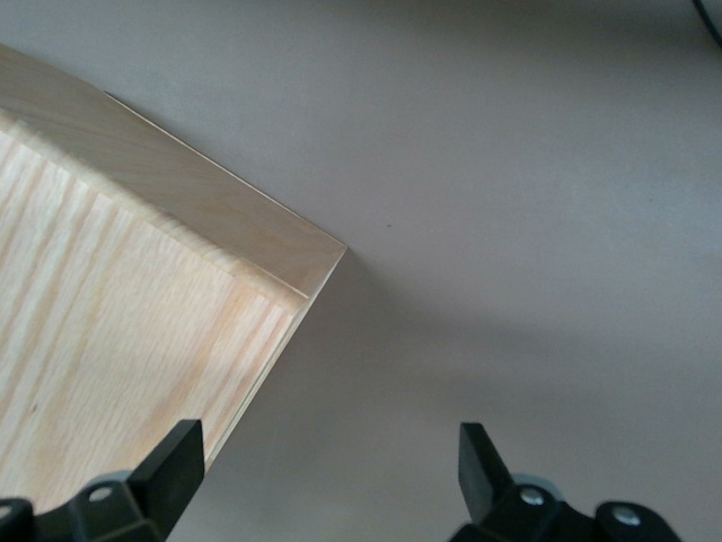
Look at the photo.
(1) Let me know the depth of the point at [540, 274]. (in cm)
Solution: The camera is separated from the point at [540, 274] by 48.3 centimeters.
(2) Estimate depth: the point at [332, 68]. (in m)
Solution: The point at [332, 68] sits 0.451 meters from the camera.
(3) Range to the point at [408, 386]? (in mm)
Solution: From where the picture was taken, the point at [408, 386] is about 518 millimeters away.
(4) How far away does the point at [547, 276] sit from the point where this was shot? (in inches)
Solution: From where the picture was taken, the point at [547, 276] is about 19.0 inches away.
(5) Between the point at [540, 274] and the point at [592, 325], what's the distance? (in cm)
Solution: Taking depth into account, the point at [540, 274] and the point at [592, 325] are 8.3 centimeters apart.
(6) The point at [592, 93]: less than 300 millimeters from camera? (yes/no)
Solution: No.
